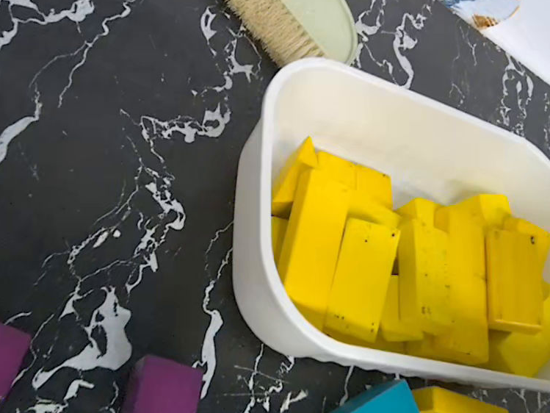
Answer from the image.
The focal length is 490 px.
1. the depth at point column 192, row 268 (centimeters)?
about 28.0 cm
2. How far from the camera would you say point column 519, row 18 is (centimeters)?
about 54.7 cm
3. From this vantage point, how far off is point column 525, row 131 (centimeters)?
about 49.9 cm
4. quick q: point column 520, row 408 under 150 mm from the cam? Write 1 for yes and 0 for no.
0
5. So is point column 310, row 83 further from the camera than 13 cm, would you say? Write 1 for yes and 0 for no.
1
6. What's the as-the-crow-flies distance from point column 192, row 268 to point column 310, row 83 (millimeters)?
about 125 mm
